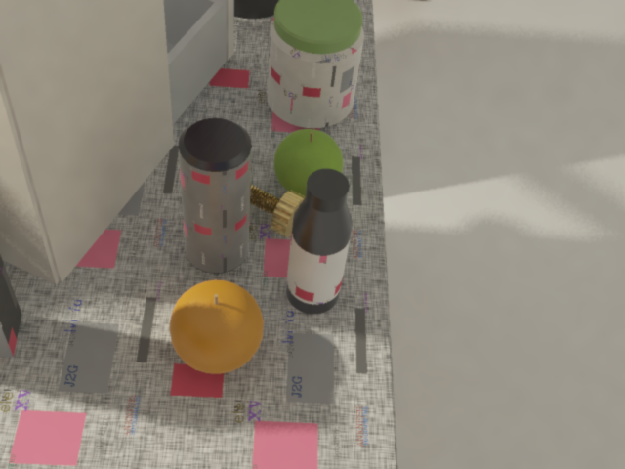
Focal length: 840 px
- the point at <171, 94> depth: 29.8 inches.
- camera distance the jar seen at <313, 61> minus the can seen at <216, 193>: 4.9 inches.
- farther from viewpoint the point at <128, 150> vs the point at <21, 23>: The point at <128, 150>.
